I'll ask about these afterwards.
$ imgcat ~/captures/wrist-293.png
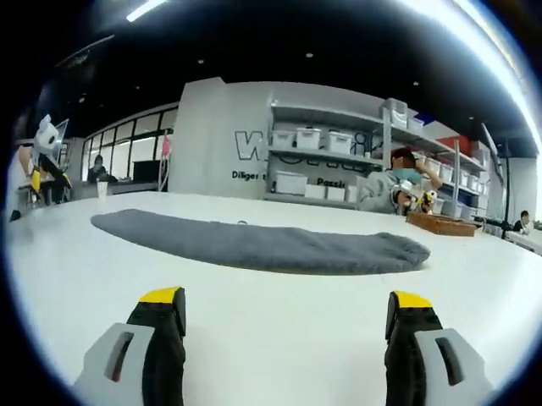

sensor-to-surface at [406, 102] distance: 2.210 m
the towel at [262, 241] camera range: 0.293 m
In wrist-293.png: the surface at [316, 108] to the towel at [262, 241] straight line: 2.095 m
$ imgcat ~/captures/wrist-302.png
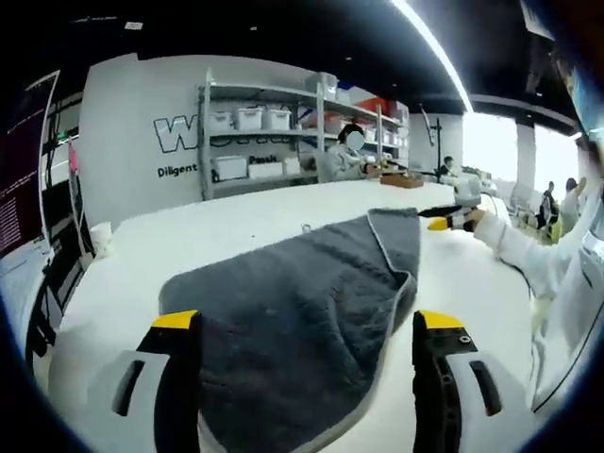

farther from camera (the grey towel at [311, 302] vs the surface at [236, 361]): the grey towel at [311, 302]
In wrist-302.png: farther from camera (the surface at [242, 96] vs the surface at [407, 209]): the surface at [242, 96]
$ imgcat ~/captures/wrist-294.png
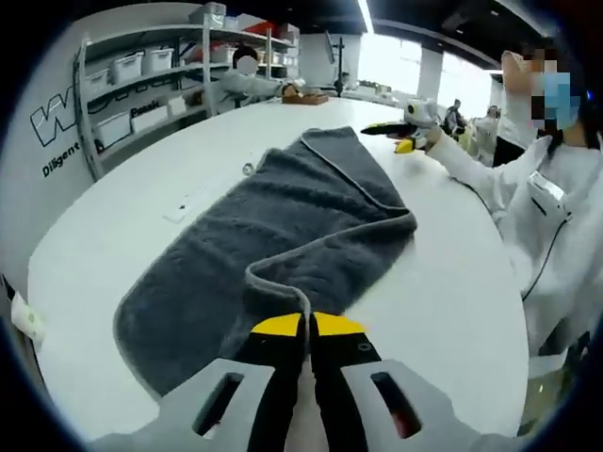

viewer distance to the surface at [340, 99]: 1.559 m
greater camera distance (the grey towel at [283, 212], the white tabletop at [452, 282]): the grey towel
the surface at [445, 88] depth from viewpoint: 3.583 m
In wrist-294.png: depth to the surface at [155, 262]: 0.207 m
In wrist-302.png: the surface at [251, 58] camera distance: 2.149 m
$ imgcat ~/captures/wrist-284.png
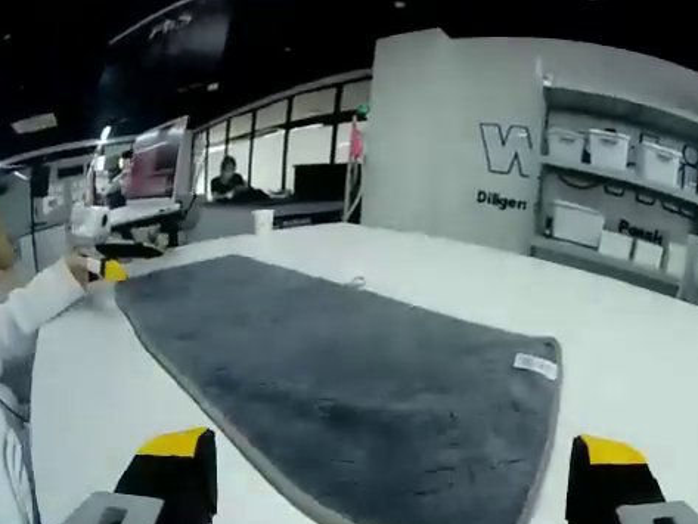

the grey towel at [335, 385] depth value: 0.260 m
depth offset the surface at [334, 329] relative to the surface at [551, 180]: -1.753 m
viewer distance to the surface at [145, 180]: 0.789 m
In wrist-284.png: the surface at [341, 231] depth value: 1.172 m
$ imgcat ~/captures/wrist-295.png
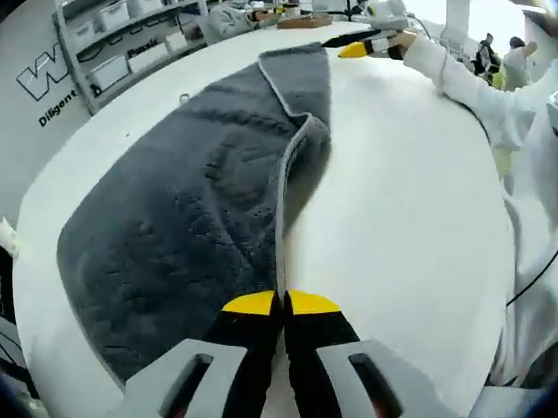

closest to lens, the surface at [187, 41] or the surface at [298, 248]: the surface at [298, 248]
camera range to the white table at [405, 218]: 0.153 m
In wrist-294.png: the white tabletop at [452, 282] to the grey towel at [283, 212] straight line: 0.253 m
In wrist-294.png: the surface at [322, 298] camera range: 0.184 m
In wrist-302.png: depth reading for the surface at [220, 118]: 1.839 m
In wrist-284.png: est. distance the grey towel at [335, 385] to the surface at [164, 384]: 0.171 m
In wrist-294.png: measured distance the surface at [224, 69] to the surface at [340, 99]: 2.086 m
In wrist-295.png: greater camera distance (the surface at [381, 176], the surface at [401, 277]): the surface at [381, 176]
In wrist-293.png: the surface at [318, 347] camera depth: 0.102 m
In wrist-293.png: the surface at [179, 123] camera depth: 2.416 m
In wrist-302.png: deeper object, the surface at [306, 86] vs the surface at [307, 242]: the surface at [306, 86]
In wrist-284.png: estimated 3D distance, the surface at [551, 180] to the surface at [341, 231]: 1.999 m
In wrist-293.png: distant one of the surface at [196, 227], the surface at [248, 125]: the surface at [248, 125]
